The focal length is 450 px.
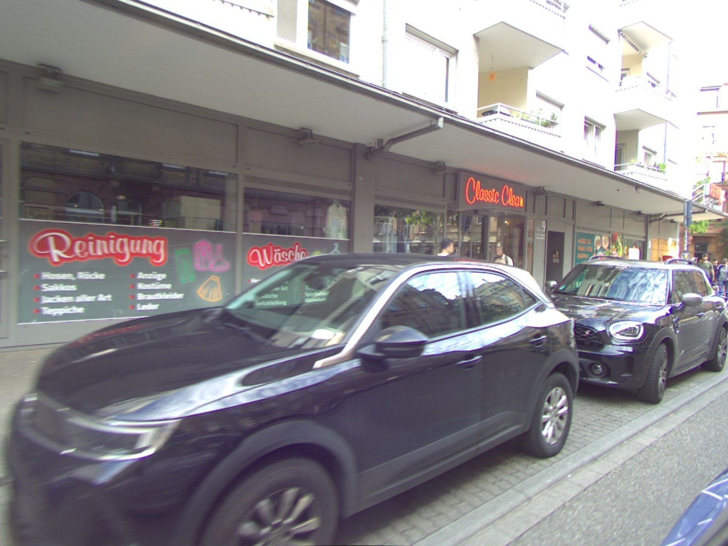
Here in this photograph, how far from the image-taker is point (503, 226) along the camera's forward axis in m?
13.1

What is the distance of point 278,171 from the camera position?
7664mm

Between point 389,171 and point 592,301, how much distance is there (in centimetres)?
507

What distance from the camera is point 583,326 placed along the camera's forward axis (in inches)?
202

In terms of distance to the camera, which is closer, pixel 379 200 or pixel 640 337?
pixel 640 337

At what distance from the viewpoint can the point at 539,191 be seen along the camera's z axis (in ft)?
43.5

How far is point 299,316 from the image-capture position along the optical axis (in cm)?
366

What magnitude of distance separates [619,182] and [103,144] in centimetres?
1302

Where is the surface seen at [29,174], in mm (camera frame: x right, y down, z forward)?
(-7855, -2231, 10412)

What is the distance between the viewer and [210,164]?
272 inches

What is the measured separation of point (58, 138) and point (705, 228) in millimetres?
45858

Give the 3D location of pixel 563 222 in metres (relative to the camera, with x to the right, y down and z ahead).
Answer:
(6.27, -1.54, 14.35)

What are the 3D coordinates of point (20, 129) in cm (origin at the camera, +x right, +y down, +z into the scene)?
(-418, -167, 538)

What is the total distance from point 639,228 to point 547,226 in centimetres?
728

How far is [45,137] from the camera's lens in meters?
5.56

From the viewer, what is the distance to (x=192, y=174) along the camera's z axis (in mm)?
11721

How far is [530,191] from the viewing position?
515 inches

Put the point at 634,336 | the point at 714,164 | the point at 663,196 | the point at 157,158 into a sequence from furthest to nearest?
the point at 714,164, the point at 663,196, the point at 157,158, the point at 634,336

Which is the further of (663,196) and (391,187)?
(663,196)

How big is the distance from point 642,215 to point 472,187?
452 inches

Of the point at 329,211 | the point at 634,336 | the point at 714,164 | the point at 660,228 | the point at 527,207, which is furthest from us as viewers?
the point at 714,164

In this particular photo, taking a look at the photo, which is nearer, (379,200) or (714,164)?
(379,200)

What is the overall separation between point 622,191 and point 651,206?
14.4 feet
